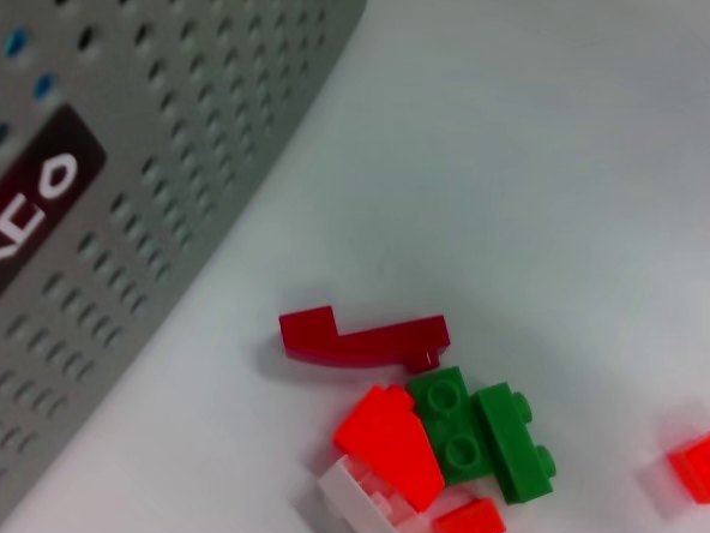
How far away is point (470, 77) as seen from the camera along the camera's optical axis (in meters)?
0.254

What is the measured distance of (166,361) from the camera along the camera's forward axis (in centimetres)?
21.6

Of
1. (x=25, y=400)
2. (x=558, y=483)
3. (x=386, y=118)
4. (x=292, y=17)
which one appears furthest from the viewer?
(x=386, y=118)

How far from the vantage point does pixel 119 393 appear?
0.212 meters

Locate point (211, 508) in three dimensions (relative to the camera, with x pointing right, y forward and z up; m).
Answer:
(-0.040, 0.204, -0.068)

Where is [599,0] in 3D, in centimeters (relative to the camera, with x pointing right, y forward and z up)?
(8.7, 26.8, 9.5)

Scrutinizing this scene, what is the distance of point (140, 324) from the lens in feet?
0.629

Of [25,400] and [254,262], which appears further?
[254,262]

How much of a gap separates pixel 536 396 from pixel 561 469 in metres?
0.022

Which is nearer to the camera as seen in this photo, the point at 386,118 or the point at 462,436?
the point at 462,436

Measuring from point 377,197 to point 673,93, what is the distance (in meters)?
0.110

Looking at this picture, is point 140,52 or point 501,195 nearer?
point 140,52

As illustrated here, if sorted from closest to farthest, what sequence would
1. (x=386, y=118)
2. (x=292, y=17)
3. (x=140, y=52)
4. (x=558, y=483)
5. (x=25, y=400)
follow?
1. (x=140, y=52)
2. (x=25, y=400)
3. (x=292, y=17)
4. (x=558, y=483)
5. (x=386, y=118)

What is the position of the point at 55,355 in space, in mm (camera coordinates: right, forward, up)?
(-64, 156, -19)

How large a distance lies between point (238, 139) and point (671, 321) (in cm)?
14.2

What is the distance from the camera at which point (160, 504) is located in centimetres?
20.3

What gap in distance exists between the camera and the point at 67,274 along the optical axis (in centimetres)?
14.3

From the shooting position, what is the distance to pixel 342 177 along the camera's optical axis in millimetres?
239

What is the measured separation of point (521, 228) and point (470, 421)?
6.7cm

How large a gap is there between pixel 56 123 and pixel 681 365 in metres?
0.189

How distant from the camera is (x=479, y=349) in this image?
0.222 metres

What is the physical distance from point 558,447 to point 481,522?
0.118 ft

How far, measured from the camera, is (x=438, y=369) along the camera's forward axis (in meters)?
0.219
